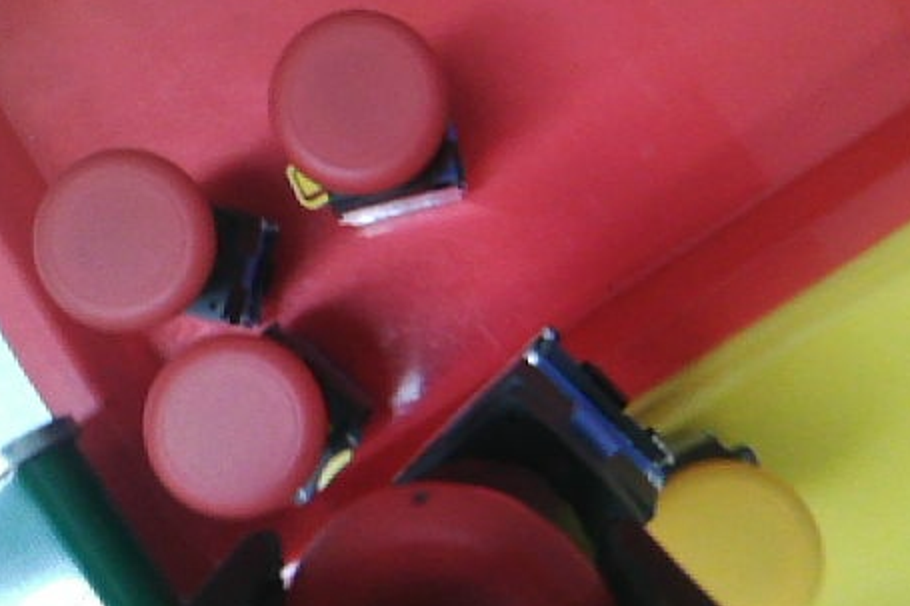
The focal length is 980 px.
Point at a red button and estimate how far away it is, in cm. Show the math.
Pixel: (359, 85)
Edges: (359, 11), (359, 193)
Size in pixels = 193 − 11 = 182 px
Physical size ≈ 3.8 cm
Distance = focal length × physical size / size in pixels = 980 × 3.8 / 182 = 20.5 cm
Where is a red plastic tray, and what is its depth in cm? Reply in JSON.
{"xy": [719, 81], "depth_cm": 27.8}
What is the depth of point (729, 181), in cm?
27.8
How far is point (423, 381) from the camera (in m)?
0.281
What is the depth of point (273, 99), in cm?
21.1
